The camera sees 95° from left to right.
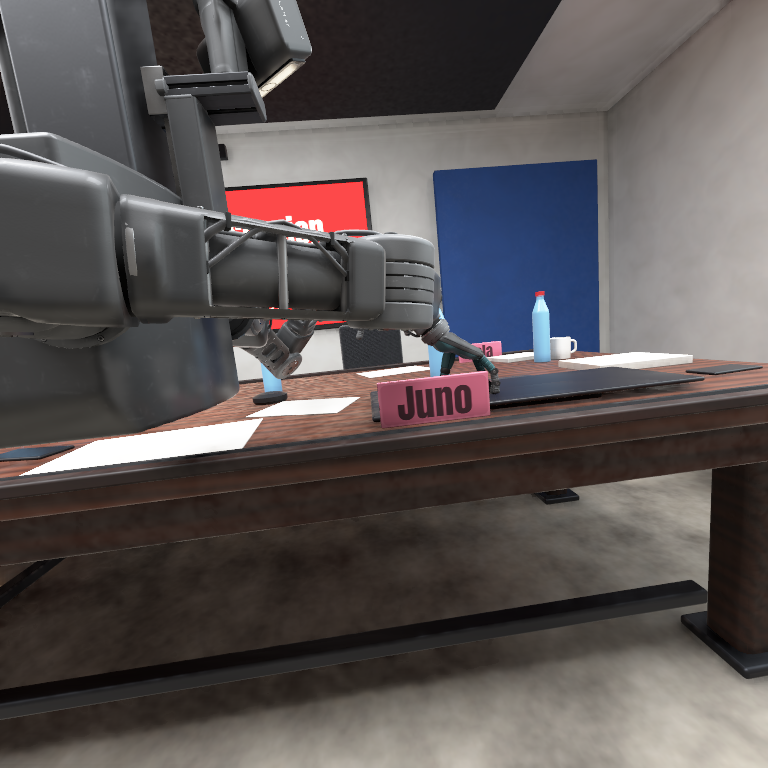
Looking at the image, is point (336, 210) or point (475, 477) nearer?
point (475, 477)

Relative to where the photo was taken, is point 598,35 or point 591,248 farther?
point 591,248

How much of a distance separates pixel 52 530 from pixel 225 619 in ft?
2.797

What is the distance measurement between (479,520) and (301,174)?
395.2 cm

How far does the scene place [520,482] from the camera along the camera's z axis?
2.108 feet

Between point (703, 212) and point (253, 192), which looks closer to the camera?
point (703, 212)

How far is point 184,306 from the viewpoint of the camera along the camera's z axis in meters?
0.250

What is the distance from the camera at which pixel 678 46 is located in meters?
3.156

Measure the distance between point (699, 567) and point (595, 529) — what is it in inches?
13.44

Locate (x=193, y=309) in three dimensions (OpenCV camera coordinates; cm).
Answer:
(-13.9, -5.4, 25.4)

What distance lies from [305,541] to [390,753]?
946mm

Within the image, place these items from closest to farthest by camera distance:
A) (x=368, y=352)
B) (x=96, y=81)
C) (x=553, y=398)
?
(x=96, y=81)
(x=553, y=398)
(x=368, y=352)

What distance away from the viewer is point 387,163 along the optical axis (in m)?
3.932

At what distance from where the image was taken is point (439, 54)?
2.853 meters

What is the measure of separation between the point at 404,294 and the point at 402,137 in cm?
445.5

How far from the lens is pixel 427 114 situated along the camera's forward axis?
3780 mm

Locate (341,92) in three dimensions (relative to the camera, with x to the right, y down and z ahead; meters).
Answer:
(-0.387, -2.655, 3.178)

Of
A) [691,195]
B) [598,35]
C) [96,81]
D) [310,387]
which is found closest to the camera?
[96,81]

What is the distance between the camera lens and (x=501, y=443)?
0.597 m

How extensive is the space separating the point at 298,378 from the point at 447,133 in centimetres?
370.5

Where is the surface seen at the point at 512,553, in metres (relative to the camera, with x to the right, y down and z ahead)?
(0.518, 0.683, 1.407)

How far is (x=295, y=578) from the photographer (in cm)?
138.9

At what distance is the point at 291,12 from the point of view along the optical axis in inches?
16.38
